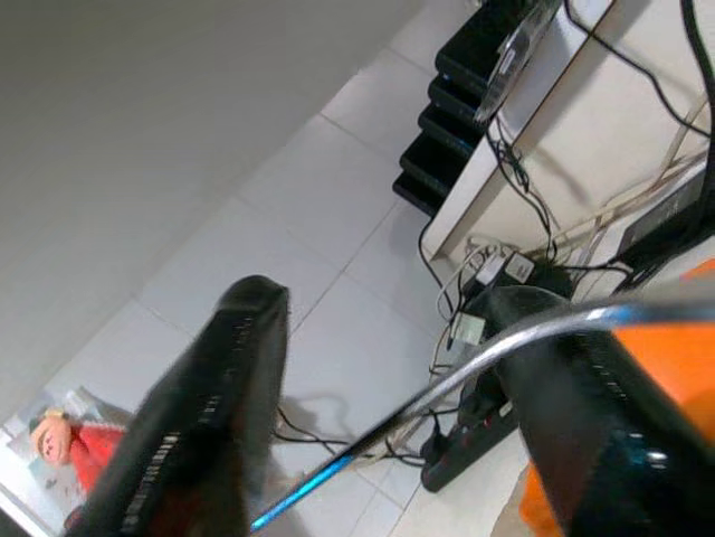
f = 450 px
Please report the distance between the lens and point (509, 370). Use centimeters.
9.1cm

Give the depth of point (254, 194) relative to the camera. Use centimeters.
92.0cm

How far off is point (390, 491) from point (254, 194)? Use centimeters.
62.7cm

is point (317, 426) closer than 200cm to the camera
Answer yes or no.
Yes

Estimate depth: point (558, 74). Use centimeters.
45.8cm

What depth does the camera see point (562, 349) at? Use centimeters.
7.0cm

